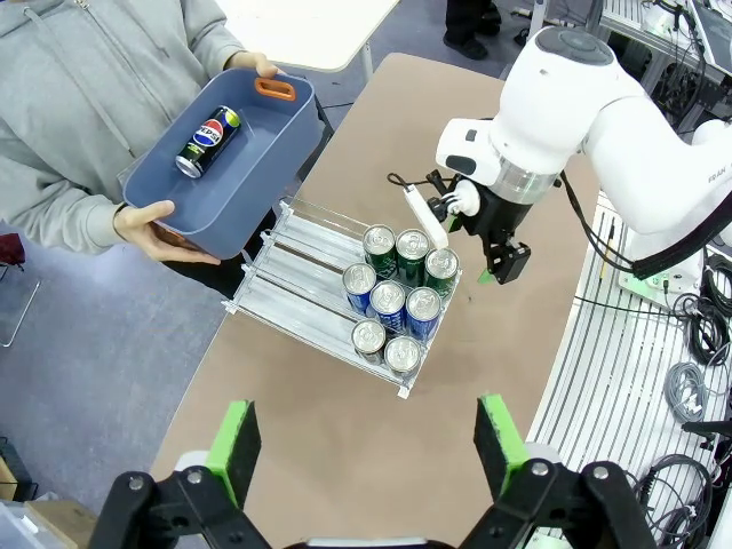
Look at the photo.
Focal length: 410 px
Q: What's the camera depth reading for pixel (215,82)? Measure in cm.
A: 59.1
Q: how far between pixel (375,45) and pixel (215,82)
Measure in cm.
A: 207.9
Q: i need the depth for pixel (313,303)
Measure in cm.
A: 75.1
